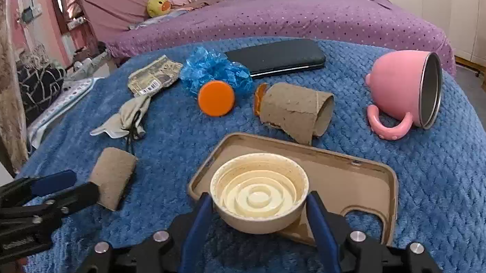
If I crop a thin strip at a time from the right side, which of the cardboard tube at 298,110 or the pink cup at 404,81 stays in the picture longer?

the cardboard tube

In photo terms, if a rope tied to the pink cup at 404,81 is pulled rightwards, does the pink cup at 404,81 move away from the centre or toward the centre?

away from the centre

